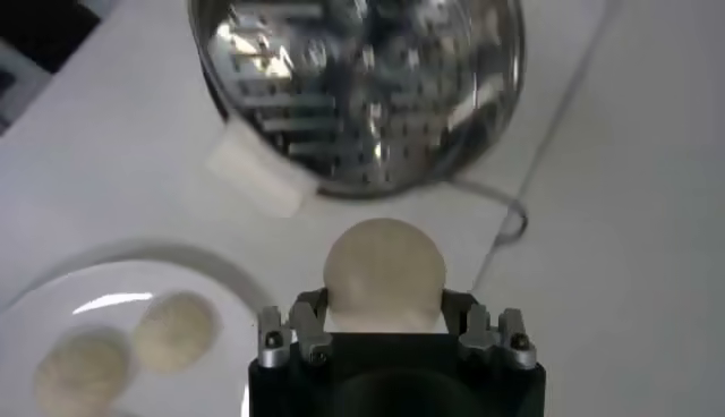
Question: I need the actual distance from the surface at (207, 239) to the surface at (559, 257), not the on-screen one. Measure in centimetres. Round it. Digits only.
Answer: 53

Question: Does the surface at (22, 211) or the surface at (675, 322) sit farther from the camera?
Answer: surface at (675, 322)

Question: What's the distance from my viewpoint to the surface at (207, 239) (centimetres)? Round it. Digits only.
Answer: 46

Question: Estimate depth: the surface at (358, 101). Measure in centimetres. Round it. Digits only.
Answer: 38

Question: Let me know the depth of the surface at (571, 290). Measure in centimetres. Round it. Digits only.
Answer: 61

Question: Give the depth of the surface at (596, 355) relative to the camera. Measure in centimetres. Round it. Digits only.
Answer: 61

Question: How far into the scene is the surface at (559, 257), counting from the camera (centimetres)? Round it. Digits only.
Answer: 60

